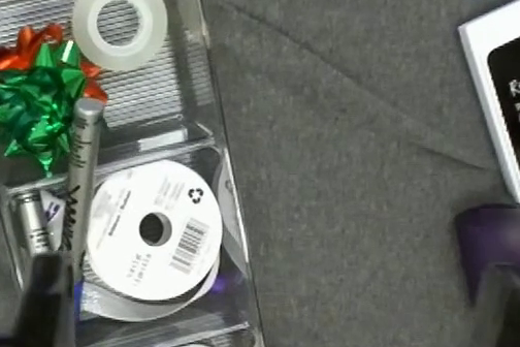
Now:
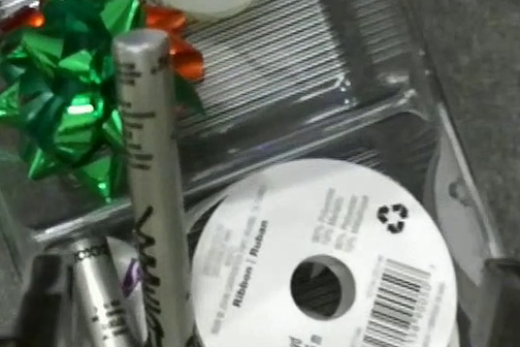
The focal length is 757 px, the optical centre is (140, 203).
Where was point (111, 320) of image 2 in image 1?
[40, 238]
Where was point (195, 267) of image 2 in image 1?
[90, 214]
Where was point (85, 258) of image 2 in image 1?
[28, 202]
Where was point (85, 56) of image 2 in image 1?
[50, 95]
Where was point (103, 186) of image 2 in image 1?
[45, 164]
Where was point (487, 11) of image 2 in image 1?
[259, 87]
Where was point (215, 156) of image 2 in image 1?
[104, 147]
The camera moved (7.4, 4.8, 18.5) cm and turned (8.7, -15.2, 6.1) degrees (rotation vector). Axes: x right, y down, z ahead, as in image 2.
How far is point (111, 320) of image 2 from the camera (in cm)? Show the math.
Same point in image 1: (40, 238)
Lens distortion: small
Without the rotation = (40, 238) rotated by (-8.7, 15.2, -6.1) degrees = (253, 355)
Shift in x = 253 - 111 = 142 px
Pixels from centre = 253 - 140 = 113 px
Depth = (focal length × move right - pixels from centre × move ahead) / shift = (757 × 7.4 - 113 × 18.5) / 142 = (5601.8 - 2090.5) / 142 = 3511.3 / 142 = 24.7 cm
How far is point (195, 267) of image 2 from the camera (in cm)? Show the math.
Same point in image 1: (90, 214)
Lens distortion: small
Without the rotation = (90, 214) rotated by (-8.7, 15.2, -6.1) degrees = (302, 326)
Shift in x = 302 - 195 = 107 px
Pixels from centre = 302 - 140 = 162 px
Depth = (focal length × move right - pixels from centre × move ahead) / shift = (757 × 7.4 - 162 × 18.5) / 107 = (5601.8 - 2997) / 107 = 2604.8 / 107 = 24.3 cm
